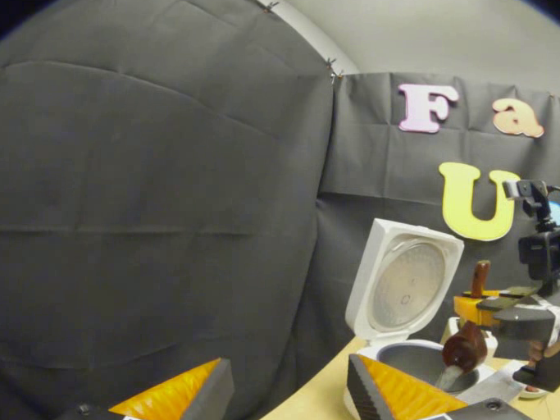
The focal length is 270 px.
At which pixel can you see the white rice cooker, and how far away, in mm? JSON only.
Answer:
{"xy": [395, 309], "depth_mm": 470}

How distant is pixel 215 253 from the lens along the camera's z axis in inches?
29.57

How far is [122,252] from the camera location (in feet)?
1.71

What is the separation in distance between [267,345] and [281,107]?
1.08 m

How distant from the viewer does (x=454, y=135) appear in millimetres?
949

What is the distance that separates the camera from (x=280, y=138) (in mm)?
982

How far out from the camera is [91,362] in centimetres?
40.4

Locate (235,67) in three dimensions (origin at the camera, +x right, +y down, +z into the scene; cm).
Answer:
(-15.2, -56.6, 77.4)

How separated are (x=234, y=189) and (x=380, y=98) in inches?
38.45

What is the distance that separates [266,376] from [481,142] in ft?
4.92

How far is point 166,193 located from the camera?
61.7cm

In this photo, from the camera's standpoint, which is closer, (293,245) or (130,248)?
(130,248)

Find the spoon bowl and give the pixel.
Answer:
(465, 349)

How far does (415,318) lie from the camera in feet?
1.64

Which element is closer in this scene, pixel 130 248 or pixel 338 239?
pixel 130 248

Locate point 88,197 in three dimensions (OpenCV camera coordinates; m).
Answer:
(-0.409, -0.050, 0.453)

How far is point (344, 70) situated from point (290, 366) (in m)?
1.93

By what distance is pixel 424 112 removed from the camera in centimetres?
105.1

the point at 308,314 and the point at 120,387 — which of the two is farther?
the point at 308,314
